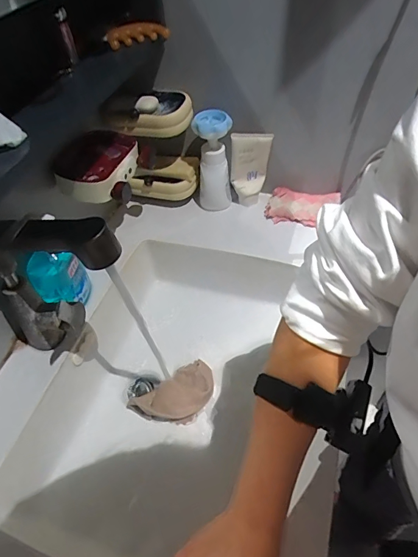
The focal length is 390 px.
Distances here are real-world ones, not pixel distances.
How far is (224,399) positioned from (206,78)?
586mm

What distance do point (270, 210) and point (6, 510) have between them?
65.3 centimetres

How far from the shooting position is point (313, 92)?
0.670m

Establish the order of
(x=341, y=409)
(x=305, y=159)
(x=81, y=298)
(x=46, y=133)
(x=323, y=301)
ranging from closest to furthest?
1. (x=323, y=301)
2. (x=341, y=409)
3. (x=46, y=133)
4. (x=81, y=298)
5. (x=305, y=159)

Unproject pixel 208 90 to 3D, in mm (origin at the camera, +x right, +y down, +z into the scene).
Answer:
(-2, -357, 750)

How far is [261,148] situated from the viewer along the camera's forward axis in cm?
75.2

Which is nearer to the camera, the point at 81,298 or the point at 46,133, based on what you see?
the point at 46,133

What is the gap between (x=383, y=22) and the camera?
0.572 metres

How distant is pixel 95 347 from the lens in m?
0.676

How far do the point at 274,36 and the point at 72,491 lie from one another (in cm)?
84.4

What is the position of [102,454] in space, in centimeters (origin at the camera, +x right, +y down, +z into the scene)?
(-16.5, 27.3, 61.4)

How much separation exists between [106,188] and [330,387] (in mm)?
444

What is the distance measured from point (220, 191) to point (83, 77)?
35.2cm

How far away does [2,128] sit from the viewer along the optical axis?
0.408m

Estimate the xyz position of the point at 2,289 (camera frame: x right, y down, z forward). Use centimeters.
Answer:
(-28.1, 1.5, 53.8)

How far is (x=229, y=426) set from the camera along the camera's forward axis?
0.628 m

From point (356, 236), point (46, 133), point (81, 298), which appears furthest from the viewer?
point (81, 298)

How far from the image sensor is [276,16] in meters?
0.708

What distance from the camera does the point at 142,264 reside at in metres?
0.789

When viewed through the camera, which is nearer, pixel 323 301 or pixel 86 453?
pixel 323 301

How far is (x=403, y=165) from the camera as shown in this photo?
10.80 inches

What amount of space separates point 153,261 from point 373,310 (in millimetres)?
530

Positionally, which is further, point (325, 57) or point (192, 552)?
point (325, 57)
